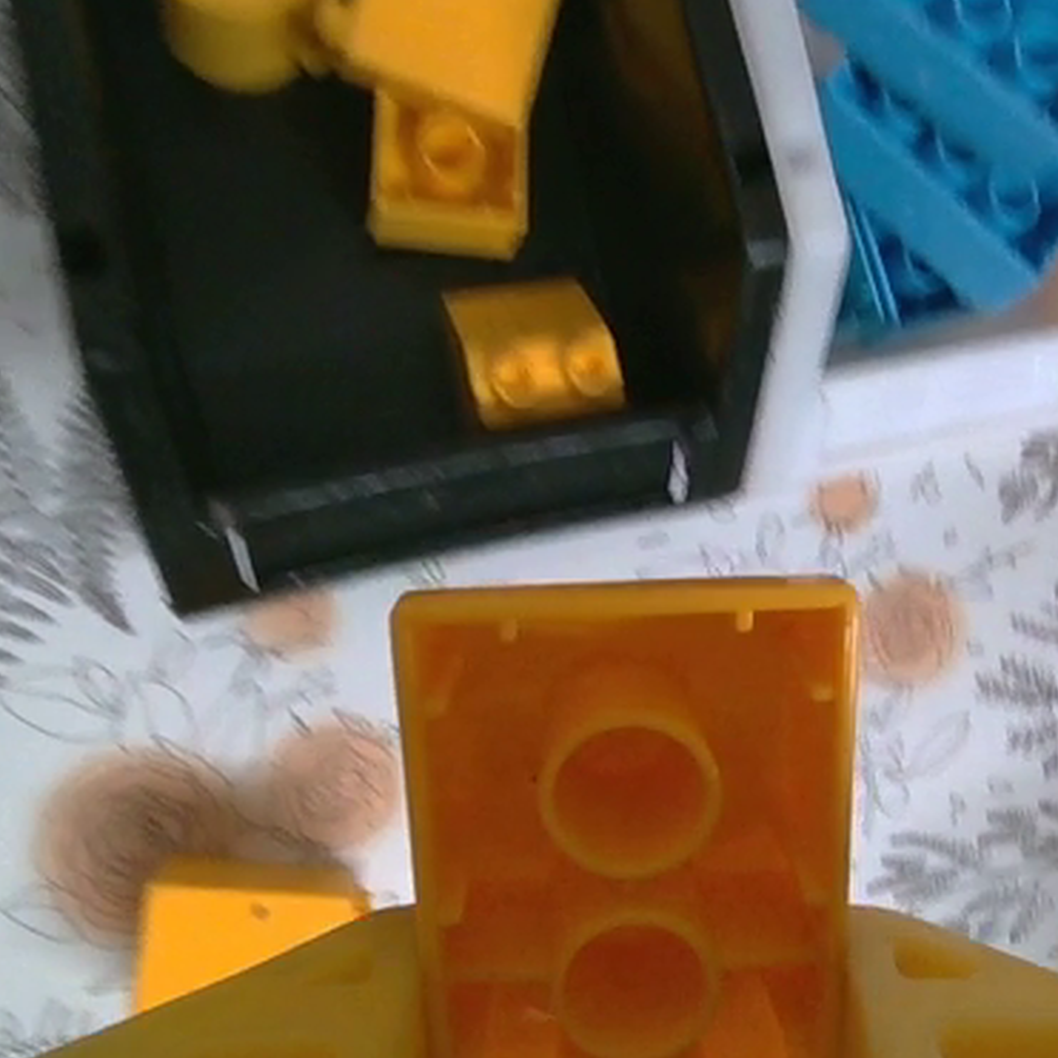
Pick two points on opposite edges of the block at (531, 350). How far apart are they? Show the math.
Physical size ≈ 3.2 cm
Edge pixels: (464, 364), (612, 334)
Apparent size = √((612 - 464)² + (364 - 334)²) = 151 px
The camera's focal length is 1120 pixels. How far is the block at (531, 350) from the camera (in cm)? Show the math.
Depth = focal length · physical size / apparent size = 1120 · 3.2 / 151 = 23.7 cm
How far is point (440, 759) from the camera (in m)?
0.08
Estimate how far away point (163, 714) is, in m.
0.24
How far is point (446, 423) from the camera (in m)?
0.25
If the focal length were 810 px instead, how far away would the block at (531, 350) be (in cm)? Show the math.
Depth = focal length · physical size / apparent size = 810 · 3.2 / 151 = 17.2 cm
